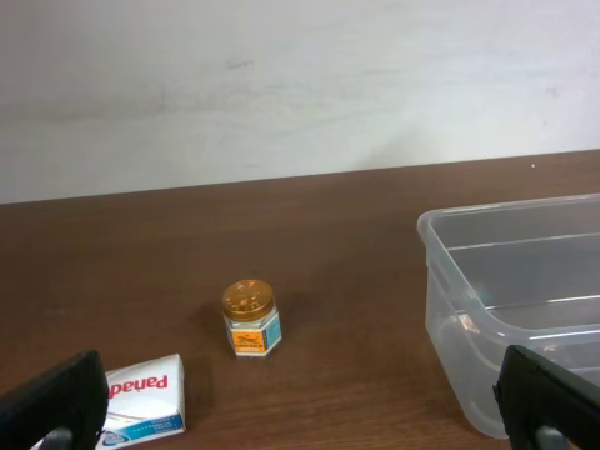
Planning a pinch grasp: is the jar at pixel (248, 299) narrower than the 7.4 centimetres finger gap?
Yes.
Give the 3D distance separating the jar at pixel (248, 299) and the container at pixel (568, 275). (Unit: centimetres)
25.6 centimetres.
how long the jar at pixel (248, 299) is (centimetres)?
5.9 centimetres.
